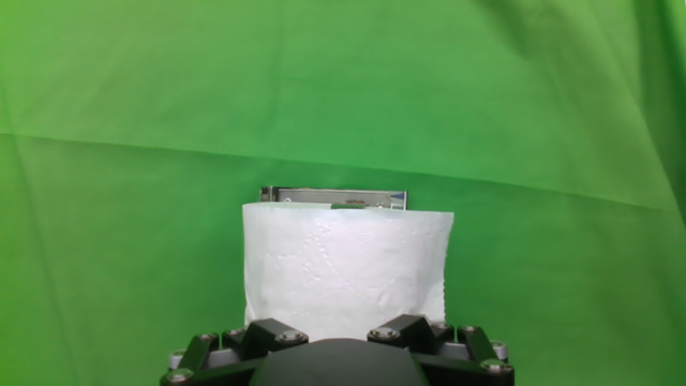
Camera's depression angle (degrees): 89
